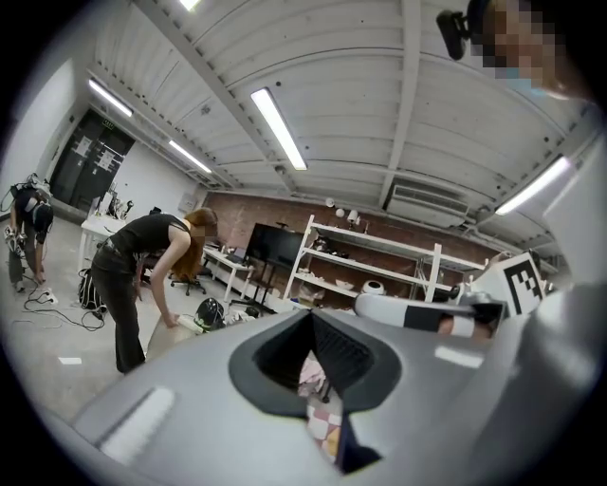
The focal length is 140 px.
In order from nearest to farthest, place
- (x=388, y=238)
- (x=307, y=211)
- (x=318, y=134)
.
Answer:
(x=318, y=134), (x=388, y=238), (x=307, y=211)

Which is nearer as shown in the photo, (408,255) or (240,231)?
(408,255)

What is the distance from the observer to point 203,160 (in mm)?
2675

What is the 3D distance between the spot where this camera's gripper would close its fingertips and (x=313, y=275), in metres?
2.080

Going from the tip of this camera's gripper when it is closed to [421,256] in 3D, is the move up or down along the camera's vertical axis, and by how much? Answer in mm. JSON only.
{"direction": "down", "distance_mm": 199}

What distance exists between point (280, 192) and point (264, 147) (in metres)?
1.353

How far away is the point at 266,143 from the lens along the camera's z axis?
6.779ft

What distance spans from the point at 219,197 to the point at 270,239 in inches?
116.18

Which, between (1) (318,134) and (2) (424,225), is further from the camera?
(2) (424,225)

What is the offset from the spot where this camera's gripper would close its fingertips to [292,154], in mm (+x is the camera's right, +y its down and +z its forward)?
(-194, -1175, 1563)

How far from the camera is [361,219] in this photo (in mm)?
2471

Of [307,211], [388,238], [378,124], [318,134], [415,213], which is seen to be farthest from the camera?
[307,211]

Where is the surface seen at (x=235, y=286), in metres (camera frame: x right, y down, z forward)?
(-1.649, 1.051, 3.015)

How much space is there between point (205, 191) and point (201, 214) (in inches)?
187.47

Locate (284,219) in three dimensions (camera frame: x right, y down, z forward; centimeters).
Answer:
(-51.9, -47.9, 317.6)

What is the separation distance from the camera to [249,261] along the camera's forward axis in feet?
9.957

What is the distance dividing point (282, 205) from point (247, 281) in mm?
1889

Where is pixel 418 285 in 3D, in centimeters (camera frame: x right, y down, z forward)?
(187.5, 74.7, 197.9)

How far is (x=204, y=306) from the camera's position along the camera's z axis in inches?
54.10

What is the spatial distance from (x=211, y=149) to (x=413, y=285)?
15.682 ft

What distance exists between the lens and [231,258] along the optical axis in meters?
2.725

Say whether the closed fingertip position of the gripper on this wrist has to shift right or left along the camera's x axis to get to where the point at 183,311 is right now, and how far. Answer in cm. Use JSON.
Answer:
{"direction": "left", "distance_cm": 165.6}

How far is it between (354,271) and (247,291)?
228.4 cm

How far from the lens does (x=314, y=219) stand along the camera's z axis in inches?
116.54

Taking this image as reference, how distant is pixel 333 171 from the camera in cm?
230.0

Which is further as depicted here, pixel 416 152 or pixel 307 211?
pixel 307 211

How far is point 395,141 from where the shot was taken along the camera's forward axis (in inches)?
47.21
